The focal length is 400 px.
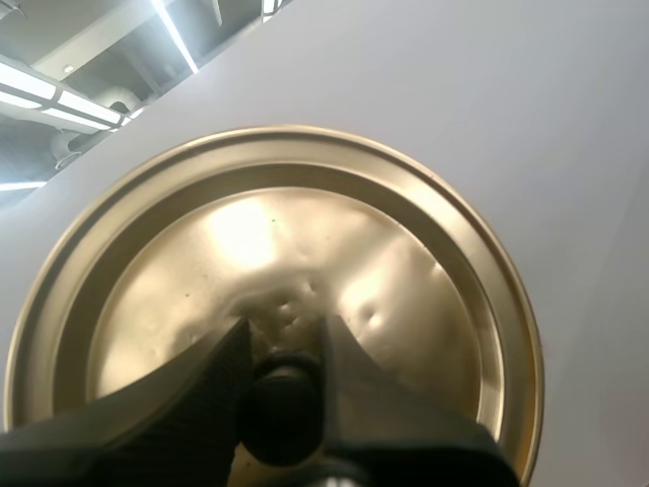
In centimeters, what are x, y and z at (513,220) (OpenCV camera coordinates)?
(20.8, -2.5, 44.9)

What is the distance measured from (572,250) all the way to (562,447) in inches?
10.71

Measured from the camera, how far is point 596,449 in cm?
53.4

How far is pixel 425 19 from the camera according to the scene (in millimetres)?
390

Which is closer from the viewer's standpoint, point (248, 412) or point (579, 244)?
point (248, 412)

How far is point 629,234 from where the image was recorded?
481mm

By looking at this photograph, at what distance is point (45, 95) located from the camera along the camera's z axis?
595mm

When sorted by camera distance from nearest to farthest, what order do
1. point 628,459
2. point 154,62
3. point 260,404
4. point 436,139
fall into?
point 260,404, point 436,139, point 628,459, point 154,62

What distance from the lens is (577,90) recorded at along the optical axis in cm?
43.7

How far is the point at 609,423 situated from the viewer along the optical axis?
1.739 feet

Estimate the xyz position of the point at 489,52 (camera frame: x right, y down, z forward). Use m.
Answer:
(0.166, -0.201, 0.413)

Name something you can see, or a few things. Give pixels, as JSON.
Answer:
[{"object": "gold lid", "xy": [406, 255]}]

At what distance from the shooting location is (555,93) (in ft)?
1.421

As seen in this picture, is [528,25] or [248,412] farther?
[528,25]

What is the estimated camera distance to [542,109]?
1.421 feet

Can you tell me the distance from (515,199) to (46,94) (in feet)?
2.249

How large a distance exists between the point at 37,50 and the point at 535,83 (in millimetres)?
700
